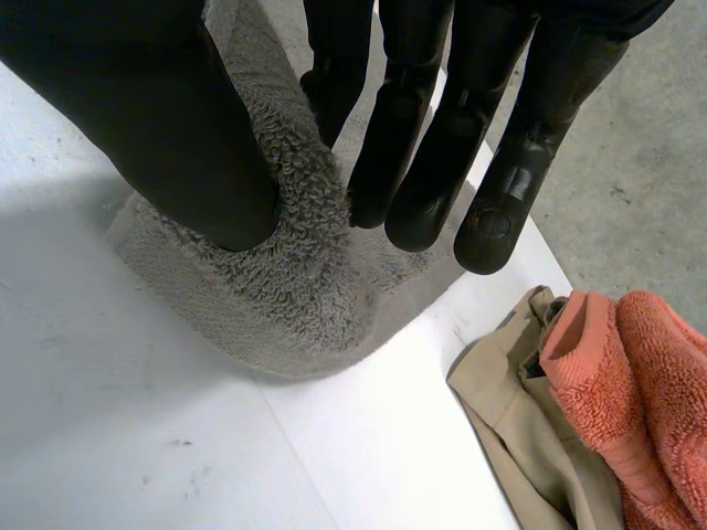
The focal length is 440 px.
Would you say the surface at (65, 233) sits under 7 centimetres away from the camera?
nope

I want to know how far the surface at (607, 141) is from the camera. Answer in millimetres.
about 542 millimetres

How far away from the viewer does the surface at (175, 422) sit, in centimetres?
about 12.7 centimetres

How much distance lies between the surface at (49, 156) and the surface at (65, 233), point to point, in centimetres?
about 2.8 centimetres

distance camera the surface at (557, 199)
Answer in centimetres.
about 58.8 centimetres

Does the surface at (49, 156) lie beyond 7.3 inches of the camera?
nope

